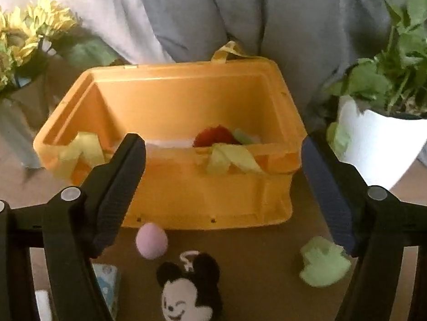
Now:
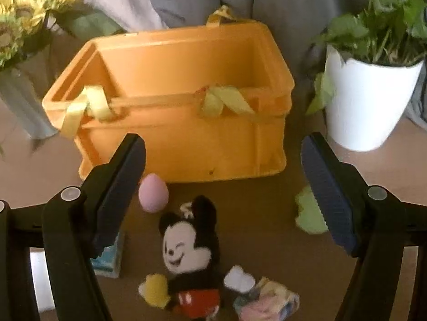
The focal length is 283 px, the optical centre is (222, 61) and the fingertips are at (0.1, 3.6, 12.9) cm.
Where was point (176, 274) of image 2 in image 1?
out of view
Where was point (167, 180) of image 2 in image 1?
[166, 227]
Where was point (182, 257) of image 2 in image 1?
[183, 314]
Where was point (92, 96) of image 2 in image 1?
[86, 143]
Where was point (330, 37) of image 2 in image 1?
[350, 90]
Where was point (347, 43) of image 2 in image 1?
[366, 94]
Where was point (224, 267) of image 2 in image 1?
out of view
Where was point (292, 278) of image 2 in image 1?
out of view
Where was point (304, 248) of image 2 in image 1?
[307, 304]
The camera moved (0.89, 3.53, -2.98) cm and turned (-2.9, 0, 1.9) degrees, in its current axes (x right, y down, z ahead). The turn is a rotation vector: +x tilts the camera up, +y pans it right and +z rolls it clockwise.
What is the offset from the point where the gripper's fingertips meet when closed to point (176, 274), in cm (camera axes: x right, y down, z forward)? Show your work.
In image 1: out of view, so can't triangulate
Depth ≈ 21.2 cm
Right of the camera ≈ -4.5 cm
Down from the camera ≈ 20.4 cm
Offset = (right, down, depth) − fingertips = (-4.5, 20.4, 21.2) − (0.1, 3.6, 12.9) = (-4.6, 16.8, 8.3) cm
Would closing now pinch that exact spot? no
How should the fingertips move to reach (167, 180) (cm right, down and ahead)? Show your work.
In image 1: (166, 227)
Lens distortion: too large to triangulate
Depth ≈ 33.8 cm
Right of the camera ≈ -7.1 cm
Down from the camera ≈ 15.5 cm
Offset = (right, down, depth) − fingertips = (-7.1, 15.5, 33.8) − (0.1, 3.6, 12.9) = (-7.2, 11.9, 20.9) cm
Would closing now pinch that exact spot? no
